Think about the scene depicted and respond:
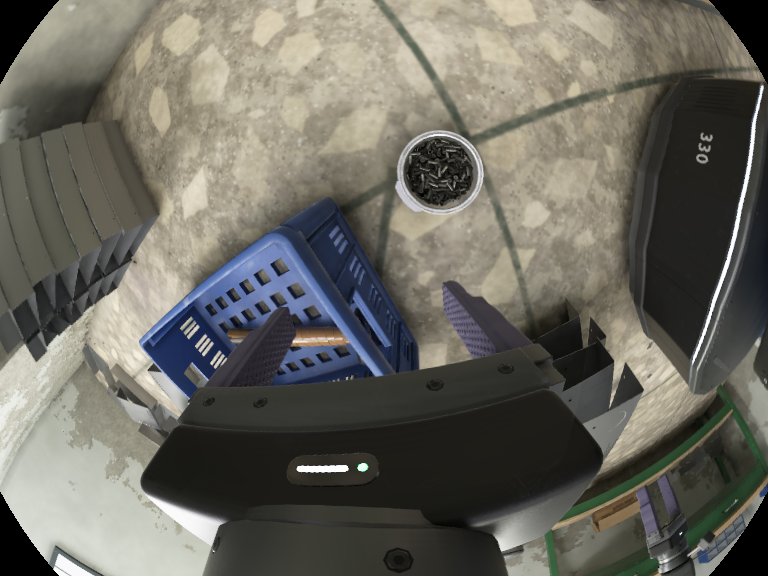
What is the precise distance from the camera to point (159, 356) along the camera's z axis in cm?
33.9

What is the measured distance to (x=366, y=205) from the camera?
35.0cm

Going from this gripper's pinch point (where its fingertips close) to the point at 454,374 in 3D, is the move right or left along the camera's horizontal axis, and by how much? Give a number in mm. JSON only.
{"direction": "right", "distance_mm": 32}

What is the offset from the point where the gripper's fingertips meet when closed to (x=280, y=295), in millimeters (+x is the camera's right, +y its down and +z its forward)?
(-169, -2, 251)

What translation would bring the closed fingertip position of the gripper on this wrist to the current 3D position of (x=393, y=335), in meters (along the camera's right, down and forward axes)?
(0.027, 0.054, 0.194)

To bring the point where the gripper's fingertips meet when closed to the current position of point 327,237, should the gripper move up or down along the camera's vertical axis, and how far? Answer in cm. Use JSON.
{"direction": "up", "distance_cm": 7.3}

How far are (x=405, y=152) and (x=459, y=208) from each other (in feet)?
0.304

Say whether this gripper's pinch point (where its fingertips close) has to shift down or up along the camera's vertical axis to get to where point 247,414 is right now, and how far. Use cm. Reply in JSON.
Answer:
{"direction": "down", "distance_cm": 2.0}

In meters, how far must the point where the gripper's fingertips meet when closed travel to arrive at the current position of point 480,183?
0.211

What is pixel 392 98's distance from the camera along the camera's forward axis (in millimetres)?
275

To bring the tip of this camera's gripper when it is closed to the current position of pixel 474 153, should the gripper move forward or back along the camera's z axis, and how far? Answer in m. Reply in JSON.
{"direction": "forward", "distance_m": 0.076}

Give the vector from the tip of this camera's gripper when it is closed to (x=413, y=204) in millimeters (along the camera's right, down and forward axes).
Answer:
(48, -115, 115)

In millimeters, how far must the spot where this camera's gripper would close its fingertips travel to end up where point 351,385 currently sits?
115

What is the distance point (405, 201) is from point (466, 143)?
0.101m

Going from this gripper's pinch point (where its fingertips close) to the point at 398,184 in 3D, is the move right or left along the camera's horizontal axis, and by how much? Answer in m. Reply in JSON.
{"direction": "right", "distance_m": 0.030}

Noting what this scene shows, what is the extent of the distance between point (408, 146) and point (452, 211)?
0.307 ft

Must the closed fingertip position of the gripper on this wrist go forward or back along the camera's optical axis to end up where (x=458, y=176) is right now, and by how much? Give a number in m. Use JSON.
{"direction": "forward", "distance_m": 0.108}

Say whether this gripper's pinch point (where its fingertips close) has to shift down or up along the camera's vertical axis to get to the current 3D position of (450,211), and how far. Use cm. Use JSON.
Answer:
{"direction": "up", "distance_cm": 10.8}

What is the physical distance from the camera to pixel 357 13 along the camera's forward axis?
0.686 feet

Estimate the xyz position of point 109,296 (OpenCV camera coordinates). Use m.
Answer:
(-0.874, 0.027, 0.503)
